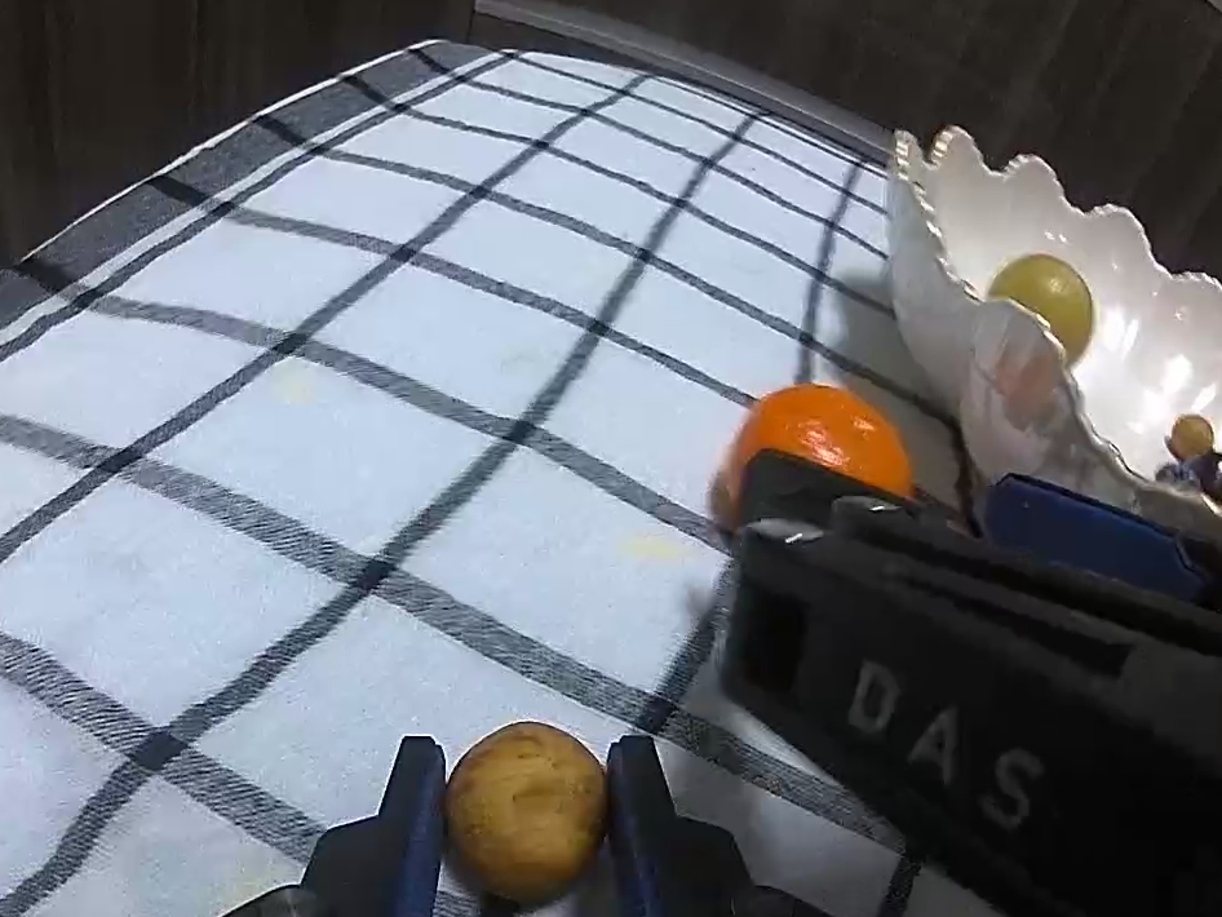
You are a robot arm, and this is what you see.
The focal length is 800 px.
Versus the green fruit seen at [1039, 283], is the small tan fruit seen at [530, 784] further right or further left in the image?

left

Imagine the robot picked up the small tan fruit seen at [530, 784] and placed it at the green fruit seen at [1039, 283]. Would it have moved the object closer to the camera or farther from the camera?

farther

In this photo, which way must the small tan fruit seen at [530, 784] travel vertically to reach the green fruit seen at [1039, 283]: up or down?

up

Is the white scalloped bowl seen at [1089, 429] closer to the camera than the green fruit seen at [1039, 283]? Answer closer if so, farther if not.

closer

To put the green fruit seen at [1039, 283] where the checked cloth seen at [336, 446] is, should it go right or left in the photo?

left

